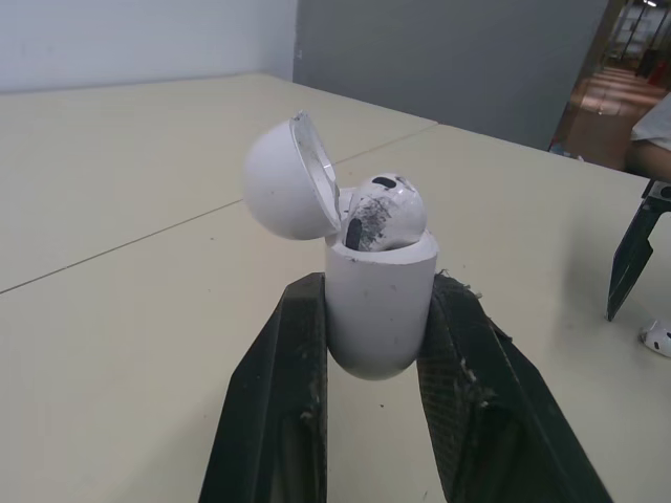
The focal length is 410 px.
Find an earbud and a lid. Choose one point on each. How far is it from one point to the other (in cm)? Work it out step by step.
Earbud: at (388, 212), depth ≈ 7.0 cm
Lid: at (291, 191), depth ≈ 6.7 cm
Difference across the image ≈ 1.6 cm
Depth difference = 7.0 - 6.7 = 0.3 cm
Total distance = √(difference across the image² + depth difference²) = √(1.6² + 0.3²) = 1.6 cm
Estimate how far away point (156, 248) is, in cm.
26.1
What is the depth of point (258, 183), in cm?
6.9
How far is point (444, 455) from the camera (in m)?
0.071
